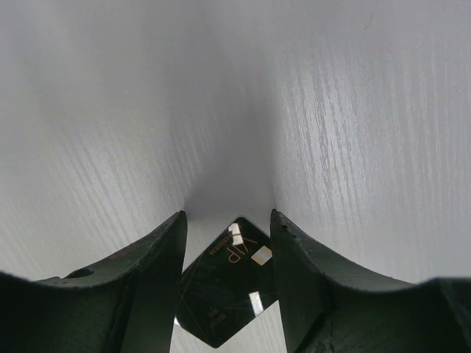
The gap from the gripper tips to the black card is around 48mm.
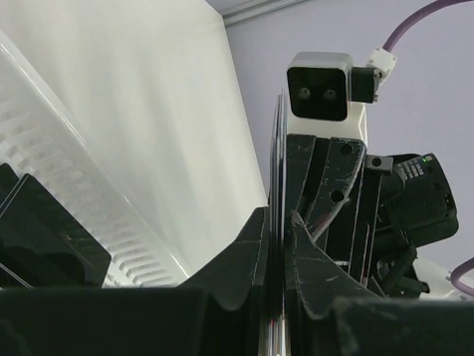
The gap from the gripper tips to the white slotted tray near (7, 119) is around 167mm.
